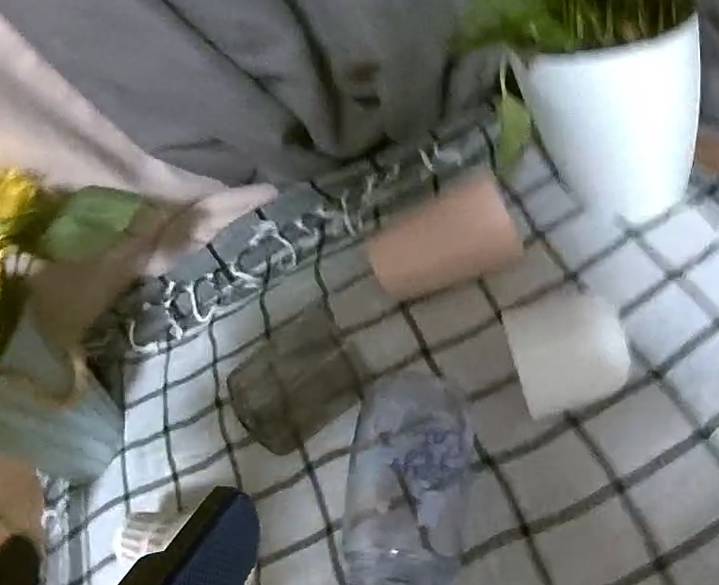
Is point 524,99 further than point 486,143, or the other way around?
point 486,143

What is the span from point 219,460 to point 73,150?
31.1cm

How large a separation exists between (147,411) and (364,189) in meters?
0.297

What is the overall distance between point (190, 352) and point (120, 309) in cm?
10.2

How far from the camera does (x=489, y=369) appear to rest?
385mm

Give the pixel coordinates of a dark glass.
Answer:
(291,384)

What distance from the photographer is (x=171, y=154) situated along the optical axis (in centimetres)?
57.8

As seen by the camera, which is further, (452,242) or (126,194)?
(126,194)

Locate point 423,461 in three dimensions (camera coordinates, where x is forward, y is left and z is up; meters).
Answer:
(0.290, -0.032, -0.087)

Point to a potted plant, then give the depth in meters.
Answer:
(606, 53), 0.310 meters

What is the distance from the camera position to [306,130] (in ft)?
1.741

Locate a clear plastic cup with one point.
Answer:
(410, 486)

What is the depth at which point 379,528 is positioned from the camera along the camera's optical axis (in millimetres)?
272

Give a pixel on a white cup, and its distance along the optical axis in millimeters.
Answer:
(566, 356), 300 millimeters

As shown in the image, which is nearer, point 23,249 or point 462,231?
point 462,231

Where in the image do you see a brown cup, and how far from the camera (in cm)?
(446,241), 41.2 cm

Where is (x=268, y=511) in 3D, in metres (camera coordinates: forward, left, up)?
(0.389, 0.070, -0.152)

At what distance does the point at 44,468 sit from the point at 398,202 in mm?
423

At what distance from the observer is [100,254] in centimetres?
56.1

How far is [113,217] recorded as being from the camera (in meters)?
0.465

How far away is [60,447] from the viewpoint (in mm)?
462

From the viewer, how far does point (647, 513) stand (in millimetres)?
270
